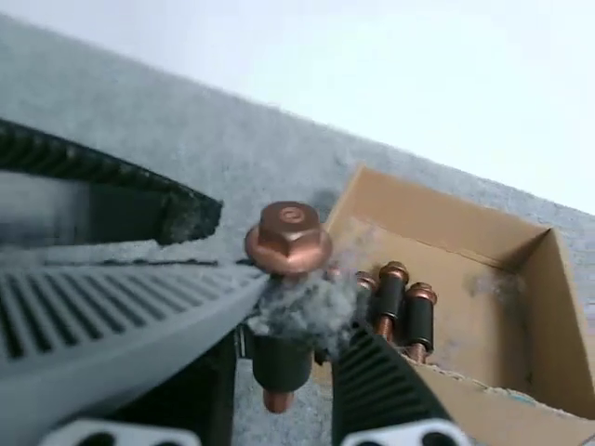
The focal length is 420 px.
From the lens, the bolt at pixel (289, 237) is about 10.1 centimeters away.
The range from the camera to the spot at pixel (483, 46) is 41.1 centimeters.
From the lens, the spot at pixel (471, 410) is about 19.9 centimeters away.
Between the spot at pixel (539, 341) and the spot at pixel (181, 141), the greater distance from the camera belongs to the spot at pixel (181, 141).
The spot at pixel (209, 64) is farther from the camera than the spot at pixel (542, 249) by 20.2 centimeters.
